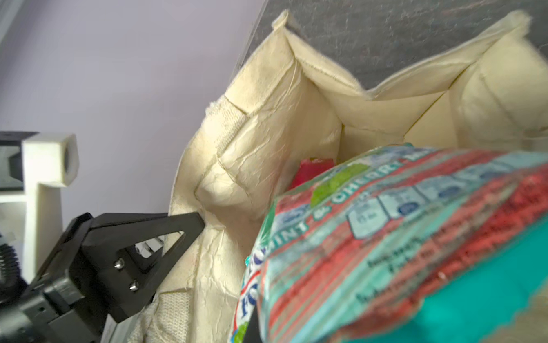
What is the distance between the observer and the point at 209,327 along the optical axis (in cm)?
24.0

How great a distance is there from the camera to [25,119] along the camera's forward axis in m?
0.43

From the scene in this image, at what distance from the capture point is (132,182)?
57.5 cm

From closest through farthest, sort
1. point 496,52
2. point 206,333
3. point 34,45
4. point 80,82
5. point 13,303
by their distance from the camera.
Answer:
point 496,52 → point 13,303 → point 206,333 → point 34,45 → point 80,82

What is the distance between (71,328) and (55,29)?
449mm

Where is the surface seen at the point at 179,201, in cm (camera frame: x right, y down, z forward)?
(-7.8, 2.2, 23.0)

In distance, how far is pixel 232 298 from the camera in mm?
254

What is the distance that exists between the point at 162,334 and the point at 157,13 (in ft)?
1.76

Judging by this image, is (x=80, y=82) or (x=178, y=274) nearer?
(x=178, y=274)

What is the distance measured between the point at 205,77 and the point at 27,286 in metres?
0.54

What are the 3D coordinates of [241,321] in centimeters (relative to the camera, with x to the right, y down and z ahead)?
(-1.0, 4.1, 8.3)

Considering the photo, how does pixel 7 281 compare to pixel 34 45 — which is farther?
pixel 34 45

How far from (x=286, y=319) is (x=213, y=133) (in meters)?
0.18

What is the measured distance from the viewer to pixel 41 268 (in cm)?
18.5

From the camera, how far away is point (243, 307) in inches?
3.60

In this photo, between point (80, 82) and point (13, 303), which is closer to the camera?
point (13, 303)

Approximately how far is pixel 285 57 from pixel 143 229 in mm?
159

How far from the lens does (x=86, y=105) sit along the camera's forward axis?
48.2 centimetres

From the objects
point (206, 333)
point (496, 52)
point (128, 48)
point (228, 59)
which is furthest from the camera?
point (228, 59)

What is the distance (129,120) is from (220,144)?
40.4 cm

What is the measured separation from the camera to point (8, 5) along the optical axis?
0.37m

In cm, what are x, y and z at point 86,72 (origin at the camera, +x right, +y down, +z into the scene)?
(-32.8, -16.2, 47.0)

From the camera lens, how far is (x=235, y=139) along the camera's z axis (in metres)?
0.23
